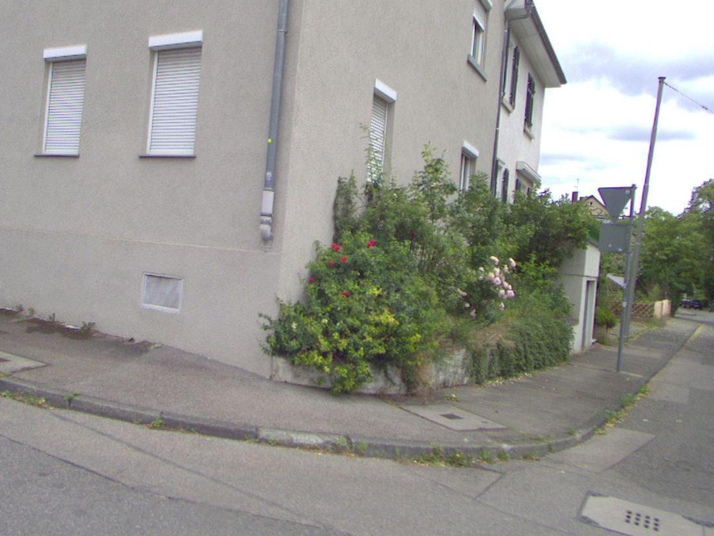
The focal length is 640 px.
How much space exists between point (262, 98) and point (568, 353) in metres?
10.2

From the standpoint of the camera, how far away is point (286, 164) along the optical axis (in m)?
6.63

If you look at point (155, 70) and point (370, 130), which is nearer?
point (155, 70)

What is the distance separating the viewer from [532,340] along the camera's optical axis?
38.8 feet

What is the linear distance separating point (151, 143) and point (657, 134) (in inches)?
782

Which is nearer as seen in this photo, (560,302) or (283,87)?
(283,87)

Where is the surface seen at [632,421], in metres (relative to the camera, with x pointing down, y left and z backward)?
(1.87, -3.45, -8.84)

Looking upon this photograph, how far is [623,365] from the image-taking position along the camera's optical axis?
14.1m

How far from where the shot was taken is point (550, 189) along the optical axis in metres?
15.7

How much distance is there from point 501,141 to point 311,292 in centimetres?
980

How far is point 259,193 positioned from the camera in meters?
6.77

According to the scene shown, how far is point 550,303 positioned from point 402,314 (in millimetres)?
8271

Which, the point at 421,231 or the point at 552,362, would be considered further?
the point at 552,362

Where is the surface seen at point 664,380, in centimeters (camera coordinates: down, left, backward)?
(213, -599, -1382)

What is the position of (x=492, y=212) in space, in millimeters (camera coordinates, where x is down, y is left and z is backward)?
(-870, -2134, -10735)

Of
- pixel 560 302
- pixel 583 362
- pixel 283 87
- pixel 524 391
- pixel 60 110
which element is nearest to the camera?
pixel 283 87

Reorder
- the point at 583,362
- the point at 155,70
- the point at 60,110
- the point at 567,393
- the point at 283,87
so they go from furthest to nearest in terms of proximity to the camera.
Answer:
1. the point at 583,362
2. the point at 567,393
3. the point at 60,110
4. the point at 155,70
5. the point at 283,87

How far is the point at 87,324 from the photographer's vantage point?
25.0 ft

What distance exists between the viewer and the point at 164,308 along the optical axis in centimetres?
721

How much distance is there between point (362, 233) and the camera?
7208 millimetres

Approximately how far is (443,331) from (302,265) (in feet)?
7.38

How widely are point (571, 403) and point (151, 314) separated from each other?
553 cm

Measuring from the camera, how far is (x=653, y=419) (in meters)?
9.08
